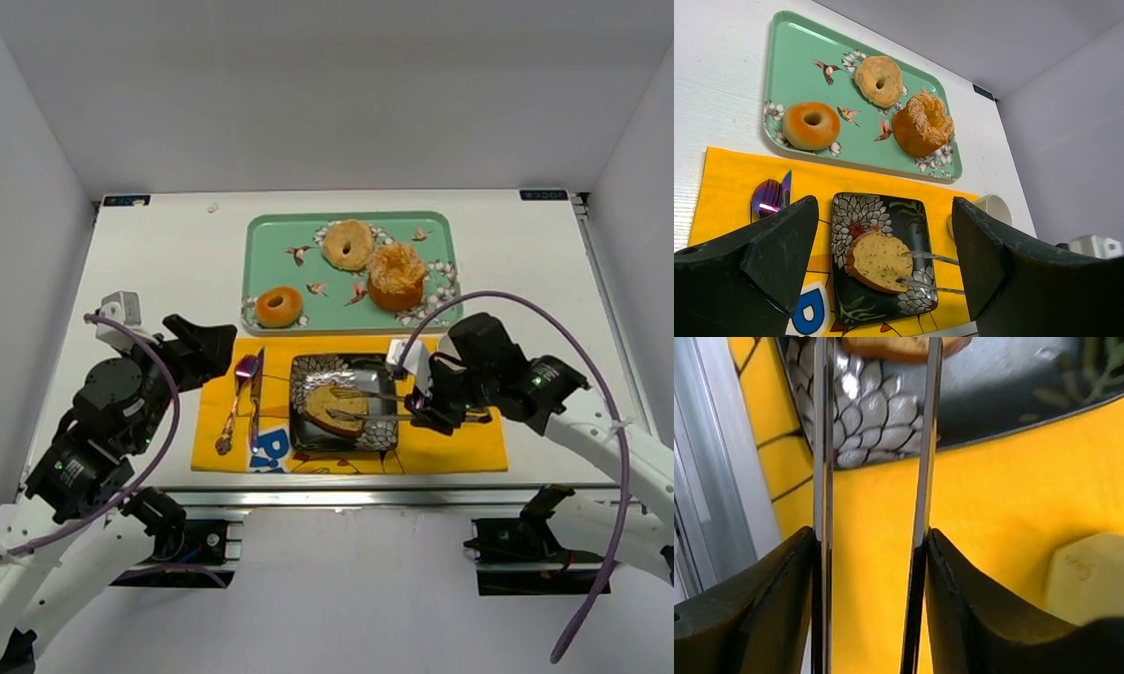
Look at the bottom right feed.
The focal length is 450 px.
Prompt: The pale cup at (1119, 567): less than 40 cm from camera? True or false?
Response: true

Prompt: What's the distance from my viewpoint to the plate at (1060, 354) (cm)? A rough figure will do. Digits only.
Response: 25

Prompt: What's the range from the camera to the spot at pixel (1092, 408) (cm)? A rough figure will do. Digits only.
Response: 25

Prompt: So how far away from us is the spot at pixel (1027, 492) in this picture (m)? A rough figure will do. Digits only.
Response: 0.28

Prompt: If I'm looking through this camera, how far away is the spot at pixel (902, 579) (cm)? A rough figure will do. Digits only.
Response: 29

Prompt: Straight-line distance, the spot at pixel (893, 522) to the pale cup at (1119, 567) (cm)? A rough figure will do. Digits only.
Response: 13

